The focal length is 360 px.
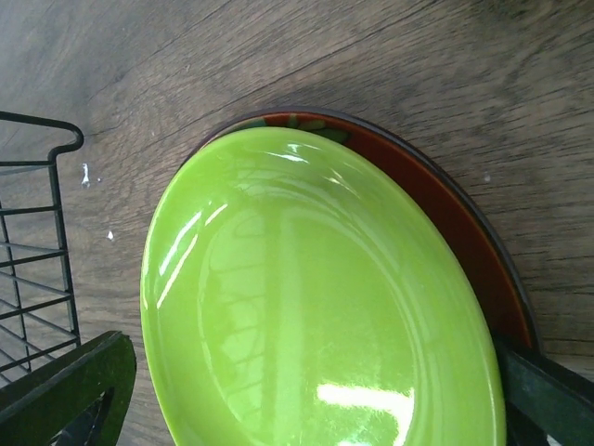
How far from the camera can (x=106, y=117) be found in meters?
0.215

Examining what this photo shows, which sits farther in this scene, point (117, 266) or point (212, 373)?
point (117, 266)

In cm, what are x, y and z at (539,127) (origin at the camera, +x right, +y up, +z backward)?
(6.3, 2.5, -9.2)

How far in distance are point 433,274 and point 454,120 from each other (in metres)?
0.047

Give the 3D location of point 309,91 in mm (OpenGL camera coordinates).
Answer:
(5, 48, -131)

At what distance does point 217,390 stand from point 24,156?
10.49 inches

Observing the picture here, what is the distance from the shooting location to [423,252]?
8.9 centimetres

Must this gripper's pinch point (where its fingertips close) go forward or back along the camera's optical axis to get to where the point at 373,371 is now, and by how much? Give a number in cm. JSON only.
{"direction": "forward", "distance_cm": 2.5}

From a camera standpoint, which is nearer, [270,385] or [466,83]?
[466,83]

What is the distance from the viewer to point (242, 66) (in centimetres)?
14.8

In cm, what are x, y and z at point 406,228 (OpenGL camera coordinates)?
(2.8, -0.1, -9.1)

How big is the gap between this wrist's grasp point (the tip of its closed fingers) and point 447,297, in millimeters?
40

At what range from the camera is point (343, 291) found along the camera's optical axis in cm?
12.3

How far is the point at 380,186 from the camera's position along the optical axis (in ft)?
0.298

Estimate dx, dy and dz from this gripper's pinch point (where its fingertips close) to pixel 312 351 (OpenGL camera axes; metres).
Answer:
(0.005, -0.014, -0.040)

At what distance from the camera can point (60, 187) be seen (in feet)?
0.866

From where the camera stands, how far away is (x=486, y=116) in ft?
0.325

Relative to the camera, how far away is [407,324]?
0.107 metres

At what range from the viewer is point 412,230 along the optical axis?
0.293ft

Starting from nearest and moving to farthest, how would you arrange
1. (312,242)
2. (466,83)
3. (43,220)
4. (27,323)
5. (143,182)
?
(466,83) → (312,242) → (143,182) → (43,220) → (27,323)

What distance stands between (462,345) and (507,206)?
0.040 meters

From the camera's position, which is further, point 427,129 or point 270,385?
point 270,385

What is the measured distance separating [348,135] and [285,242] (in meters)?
0.047

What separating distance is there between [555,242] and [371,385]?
7.1 cm

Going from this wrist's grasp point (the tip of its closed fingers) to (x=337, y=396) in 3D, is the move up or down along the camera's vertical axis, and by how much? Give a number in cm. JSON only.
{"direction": "down", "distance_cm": 2.8}

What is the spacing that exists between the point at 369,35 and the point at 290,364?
4.78 inches

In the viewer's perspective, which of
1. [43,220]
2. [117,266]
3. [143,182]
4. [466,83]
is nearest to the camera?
[466,83]
